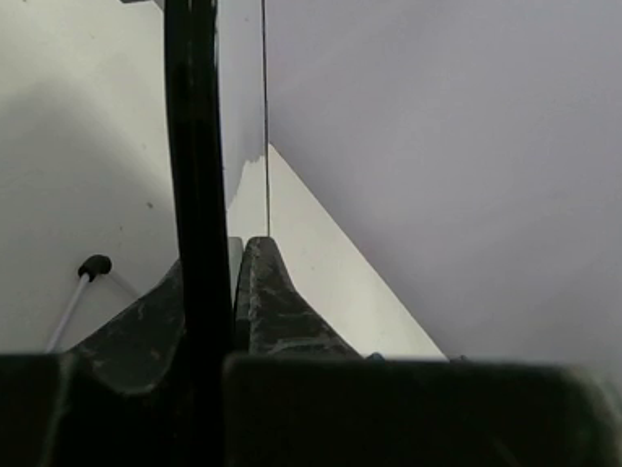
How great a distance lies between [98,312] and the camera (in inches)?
14.14

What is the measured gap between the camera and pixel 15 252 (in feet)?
1.077

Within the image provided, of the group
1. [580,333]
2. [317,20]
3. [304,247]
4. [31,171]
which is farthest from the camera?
[580,333]

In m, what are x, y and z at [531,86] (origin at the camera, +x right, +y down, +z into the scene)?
(0.291, -0.195, 0.853)

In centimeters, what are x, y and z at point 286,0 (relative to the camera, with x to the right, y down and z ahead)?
(-3.3, -31.3, 83.4)

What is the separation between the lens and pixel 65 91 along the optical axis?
46.0cm

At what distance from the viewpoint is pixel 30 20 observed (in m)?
0.471

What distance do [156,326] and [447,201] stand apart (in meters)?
0.863

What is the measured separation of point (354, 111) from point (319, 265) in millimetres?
264

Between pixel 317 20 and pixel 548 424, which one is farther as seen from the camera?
pixel 317 20

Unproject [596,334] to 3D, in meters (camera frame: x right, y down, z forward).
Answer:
(0.416, 0.146, 0.982)

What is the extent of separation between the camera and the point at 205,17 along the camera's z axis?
7.5 cm

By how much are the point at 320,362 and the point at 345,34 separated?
858mm

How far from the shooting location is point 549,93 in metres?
0.854

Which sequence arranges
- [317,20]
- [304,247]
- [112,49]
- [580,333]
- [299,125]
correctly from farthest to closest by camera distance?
[580,333]
[299,125]
[317,20]
[304,247]
[112,49]

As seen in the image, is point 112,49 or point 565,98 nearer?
point 112,49

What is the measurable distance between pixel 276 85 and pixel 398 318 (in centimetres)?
36.0

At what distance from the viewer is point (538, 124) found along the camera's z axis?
87.1 cm

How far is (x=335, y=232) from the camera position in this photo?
85.8 centimetres

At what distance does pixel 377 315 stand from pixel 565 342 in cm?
35.2

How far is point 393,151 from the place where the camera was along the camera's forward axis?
0.903 m

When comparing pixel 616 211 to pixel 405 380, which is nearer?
pixel 405 380

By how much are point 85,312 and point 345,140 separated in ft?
1.984
